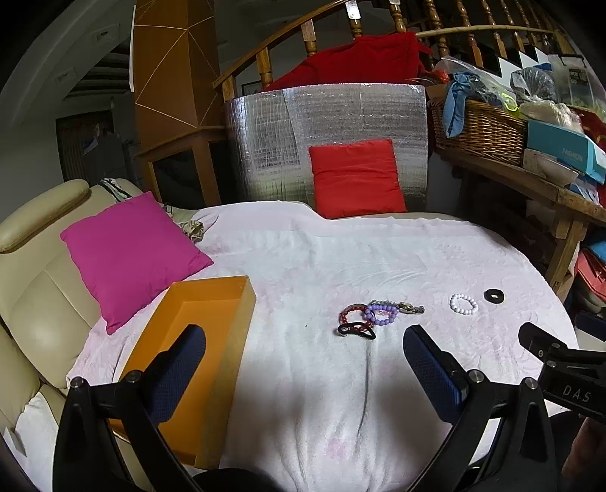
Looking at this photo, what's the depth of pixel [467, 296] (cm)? 39.9cm.
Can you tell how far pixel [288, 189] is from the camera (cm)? 120.4cm.
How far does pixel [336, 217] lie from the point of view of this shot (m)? 0.946m.
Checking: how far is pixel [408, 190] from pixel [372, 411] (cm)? 112.0cm.
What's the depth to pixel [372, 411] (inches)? 10.2in.
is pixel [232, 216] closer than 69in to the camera Yep.
